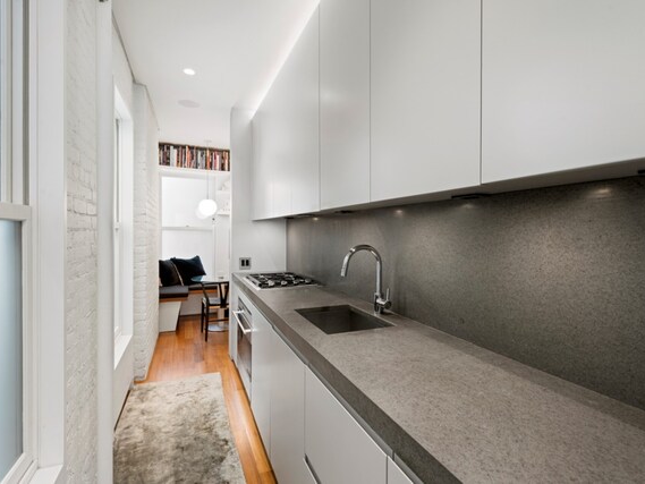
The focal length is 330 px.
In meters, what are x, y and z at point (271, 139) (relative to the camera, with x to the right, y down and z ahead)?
(-0.44, -0.88, 2.83)

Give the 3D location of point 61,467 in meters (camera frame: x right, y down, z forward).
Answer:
(-0.86, 0.75, 1.10)

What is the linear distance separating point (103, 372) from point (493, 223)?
1866 millimetres

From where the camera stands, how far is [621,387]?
31.3 inches

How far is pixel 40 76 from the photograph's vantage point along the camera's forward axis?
3.60 ft

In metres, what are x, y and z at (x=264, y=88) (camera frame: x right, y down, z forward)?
(-0.57, -1.53, 3.27)

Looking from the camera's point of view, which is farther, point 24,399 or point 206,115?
point 206,115

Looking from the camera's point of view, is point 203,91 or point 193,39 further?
point 203,91

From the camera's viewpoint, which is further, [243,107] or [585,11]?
[243,107]

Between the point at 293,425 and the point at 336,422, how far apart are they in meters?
0.54

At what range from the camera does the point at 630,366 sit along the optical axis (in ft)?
2.56

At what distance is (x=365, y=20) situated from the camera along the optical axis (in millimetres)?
1359

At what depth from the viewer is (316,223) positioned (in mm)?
2773

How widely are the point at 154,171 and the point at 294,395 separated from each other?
3480 mm

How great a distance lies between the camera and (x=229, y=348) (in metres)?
3.88

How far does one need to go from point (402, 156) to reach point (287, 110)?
153cm

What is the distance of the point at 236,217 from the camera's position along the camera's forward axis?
144 inches

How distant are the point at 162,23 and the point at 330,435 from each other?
2.68 metres

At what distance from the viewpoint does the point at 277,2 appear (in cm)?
202

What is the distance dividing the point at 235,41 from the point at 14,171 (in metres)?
1.91

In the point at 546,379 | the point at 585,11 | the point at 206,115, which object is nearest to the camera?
the point at 585,11

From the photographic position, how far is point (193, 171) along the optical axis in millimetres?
5368

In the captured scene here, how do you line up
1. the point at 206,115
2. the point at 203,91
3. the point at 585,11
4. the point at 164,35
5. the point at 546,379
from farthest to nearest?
the point at 206,115 → the point at 203,91 → the point at 164,35 → the point at 546,379 → the point at 585,11
